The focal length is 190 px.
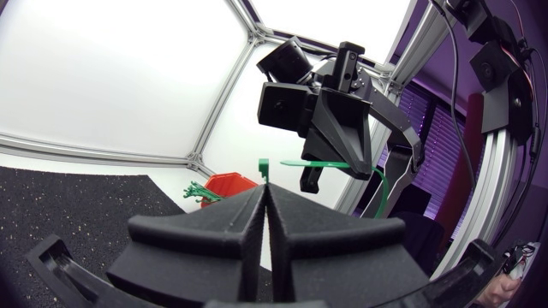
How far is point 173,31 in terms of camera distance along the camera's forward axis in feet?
1.75

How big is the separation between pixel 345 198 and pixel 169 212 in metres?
0.63

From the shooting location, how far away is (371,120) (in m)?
0.74

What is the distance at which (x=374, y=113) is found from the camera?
0.31 meters

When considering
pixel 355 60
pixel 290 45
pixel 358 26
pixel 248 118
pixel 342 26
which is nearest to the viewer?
pixel 355 60

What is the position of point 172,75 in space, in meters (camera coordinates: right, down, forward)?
(-0.346, -0.237, 0.633)

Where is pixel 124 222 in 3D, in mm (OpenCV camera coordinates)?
(-301, 177, 305)

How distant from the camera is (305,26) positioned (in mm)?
691

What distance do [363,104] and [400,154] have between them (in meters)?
0.28

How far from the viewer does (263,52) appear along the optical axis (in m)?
0.93

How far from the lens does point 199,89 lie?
2.609 feet

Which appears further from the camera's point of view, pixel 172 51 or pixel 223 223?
pixel 172 51

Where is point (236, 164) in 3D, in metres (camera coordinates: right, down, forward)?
(-0.137, 0.117, 0.898)

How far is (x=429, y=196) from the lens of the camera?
1293 mm

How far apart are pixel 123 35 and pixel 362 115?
61.3 centimetres

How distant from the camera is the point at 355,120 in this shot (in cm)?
15.8

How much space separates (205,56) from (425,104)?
2728 millimetres

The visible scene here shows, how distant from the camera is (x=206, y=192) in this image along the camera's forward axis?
53.2 centimetres

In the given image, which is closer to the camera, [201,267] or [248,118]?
[201,267]

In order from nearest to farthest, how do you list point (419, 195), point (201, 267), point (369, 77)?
point (201, 267) → point (369, 77) → point (419, 195)

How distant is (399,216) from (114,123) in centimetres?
127.0

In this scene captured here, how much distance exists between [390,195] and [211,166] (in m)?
0.81

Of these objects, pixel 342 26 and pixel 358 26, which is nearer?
pixel 358 26
